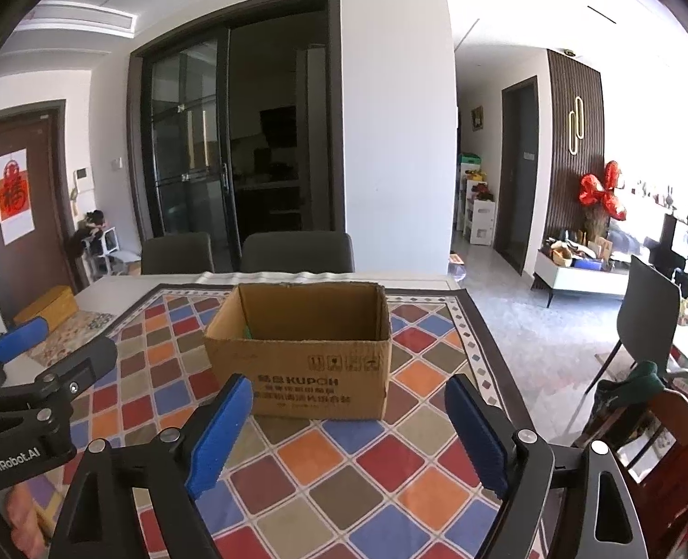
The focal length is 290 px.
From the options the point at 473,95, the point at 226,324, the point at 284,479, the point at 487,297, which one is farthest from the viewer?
the point at 473,95

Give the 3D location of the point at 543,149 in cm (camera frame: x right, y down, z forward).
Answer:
(178.7, -120.7, 192.0)

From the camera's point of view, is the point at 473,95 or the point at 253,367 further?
the point at 473,95

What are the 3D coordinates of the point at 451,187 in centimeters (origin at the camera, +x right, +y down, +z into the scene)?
(57.6, -50.4, 141.1)

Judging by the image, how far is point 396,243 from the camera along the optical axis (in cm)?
157.7

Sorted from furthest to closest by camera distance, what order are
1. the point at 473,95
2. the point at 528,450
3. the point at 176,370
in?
the point at 473,95
the point at 176,370
the point at 528,450

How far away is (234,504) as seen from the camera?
24.4cm

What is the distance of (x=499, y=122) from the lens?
2.771 m

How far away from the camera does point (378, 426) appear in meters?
0.362

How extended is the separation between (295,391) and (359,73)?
1492 mm

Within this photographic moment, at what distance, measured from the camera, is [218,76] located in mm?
1339

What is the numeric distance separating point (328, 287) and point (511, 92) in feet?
11.605

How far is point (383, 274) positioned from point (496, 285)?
6.646 ft

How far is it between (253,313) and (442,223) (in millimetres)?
1304

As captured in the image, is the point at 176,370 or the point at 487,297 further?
the point at 487,297

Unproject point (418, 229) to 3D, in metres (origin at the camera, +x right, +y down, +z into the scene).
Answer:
(0.409, -0.280, 1.531)

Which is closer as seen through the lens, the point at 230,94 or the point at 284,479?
the point at 284,479

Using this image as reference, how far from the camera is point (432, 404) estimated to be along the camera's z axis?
0.391 m

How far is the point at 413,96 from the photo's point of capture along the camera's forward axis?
48.48 inches

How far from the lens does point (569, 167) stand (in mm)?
1777

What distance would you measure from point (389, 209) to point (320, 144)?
1.853 ft

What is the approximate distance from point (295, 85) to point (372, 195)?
0.906 m

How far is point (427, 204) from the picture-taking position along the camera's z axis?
1469 mm
